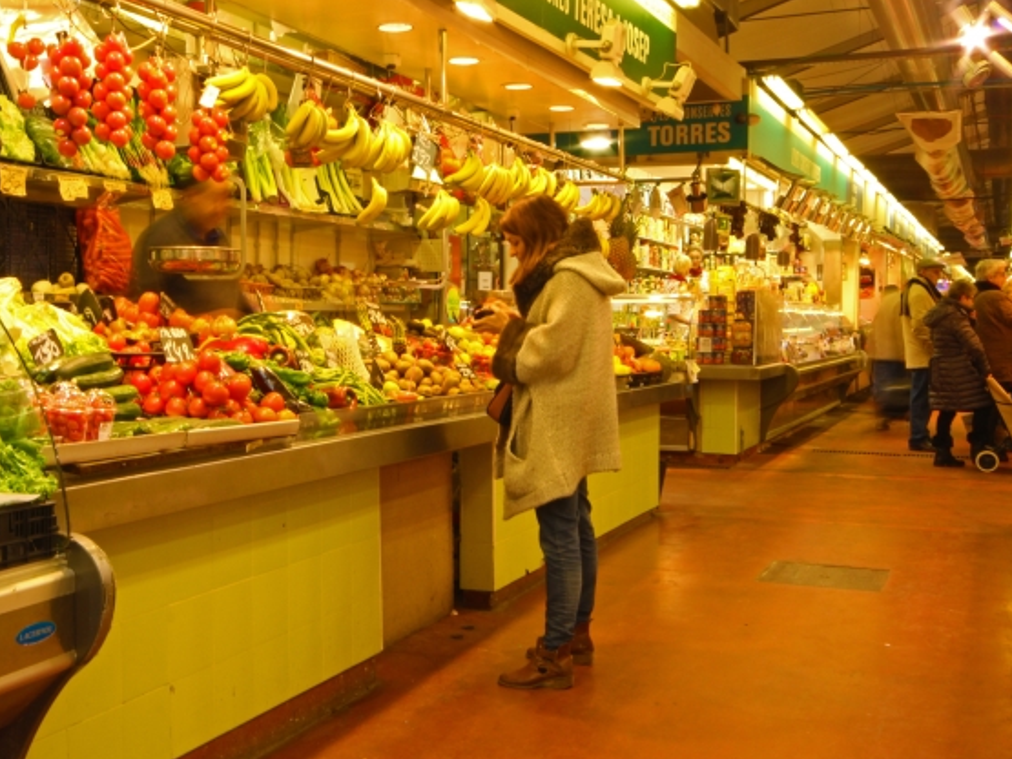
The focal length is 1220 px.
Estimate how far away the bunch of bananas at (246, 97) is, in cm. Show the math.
Endpoints: (205, 89), (277, 89)
Physical size ~ 30.2 cm
Apparent size = 277 - 205 = 72 px
Distance from the camera = focal length * physical size / apparent size = 1220 * 30.2 / 72 = 511.7 cm
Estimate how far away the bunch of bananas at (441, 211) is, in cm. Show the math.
Endpoints: (453, 195), (427, 232)
Physical size ~ 28.5 cm
Apparent size = sqrt((453 - 427)**2 + (232 - 195)**2) = 45 px
Distance from the camera = focal length * physical size / apparent size = 1220 * 28.5 / 45 = 772.7 cm
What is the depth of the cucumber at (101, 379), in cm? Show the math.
Endpoints: (77, 385), (123, 372)
Physical size ~ 14.1 cm
Apparent size = sqrt((123 - 77)**2 + (385 - 372)**2) = 48 px
Distance from the camera = focal length * physical size / apparent size = 1220 * 14.1 / 48 = 358.4 cm
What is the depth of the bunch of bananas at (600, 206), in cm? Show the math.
Endpoints: (577, 206), (619, 210)
Physical size ~ 32.7 cm
Apparent size = sqrt((619 - 577)**2 + (210 - 206)**2) = 42 px
Distance from the camera = focal length * physical size / apparent size = 1220 * 32.7 / 42 = 949.9 cm
